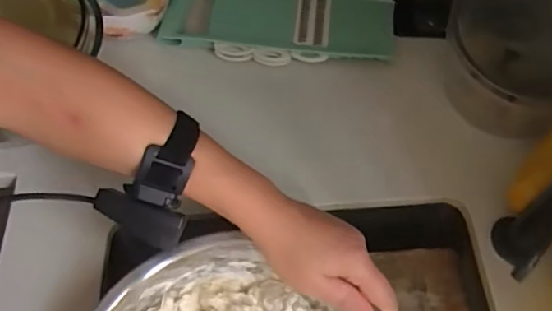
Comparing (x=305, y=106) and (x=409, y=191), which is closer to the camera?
(x=409, y=191)

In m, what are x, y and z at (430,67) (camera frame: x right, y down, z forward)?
(0.169, -0.096, 0.561)

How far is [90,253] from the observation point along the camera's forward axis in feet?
1.61

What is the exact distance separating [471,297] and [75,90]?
1.345 ft

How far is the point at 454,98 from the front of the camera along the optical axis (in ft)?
1.82

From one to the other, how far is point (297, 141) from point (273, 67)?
0.09 metres

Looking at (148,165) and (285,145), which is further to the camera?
(285,145)

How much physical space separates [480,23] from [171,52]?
34.6 centimetres

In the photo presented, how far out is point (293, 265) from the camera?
39.9 centimetres

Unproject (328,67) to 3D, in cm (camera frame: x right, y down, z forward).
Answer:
(6.1, -10.0, 58.4)

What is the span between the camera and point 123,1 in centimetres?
54.1

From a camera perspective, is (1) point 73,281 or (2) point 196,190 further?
(1) point 73,281

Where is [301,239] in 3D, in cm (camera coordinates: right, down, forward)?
(1.9, 6.3, 39.8)

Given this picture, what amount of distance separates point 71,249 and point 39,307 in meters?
0.06

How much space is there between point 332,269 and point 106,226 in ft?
0.73

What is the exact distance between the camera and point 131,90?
374mm

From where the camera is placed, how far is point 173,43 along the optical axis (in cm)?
58.9

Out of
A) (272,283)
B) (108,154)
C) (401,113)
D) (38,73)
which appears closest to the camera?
(38,73)

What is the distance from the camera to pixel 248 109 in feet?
1.99

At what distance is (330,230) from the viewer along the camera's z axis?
0.41m

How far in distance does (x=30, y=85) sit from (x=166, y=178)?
108 mm

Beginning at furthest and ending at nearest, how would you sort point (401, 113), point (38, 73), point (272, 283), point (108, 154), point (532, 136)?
point (401, 113)
point (532, 136)
point (272, 283)
point (108, 154)
point (38, 73)

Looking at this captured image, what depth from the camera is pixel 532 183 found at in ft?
1.46
